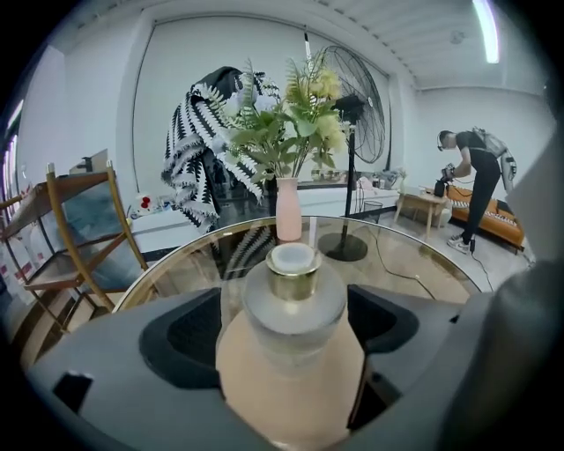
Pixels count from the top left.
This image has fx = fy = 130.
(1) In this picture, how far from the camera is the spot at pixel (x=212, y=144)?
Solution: Close to 0.235 m.
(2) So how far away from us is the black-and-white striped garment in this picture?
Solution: About 0.425 m from the camera.
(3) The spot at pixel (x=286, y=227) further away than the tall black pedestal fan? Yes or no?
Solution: no
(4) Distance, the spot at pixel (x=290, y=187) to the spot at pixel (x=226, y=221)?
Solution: About 0.451 m apart.
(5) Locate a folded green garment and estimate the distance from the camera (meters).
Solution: I can't spot any folded green garment.
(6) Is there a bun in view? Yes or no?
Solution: no
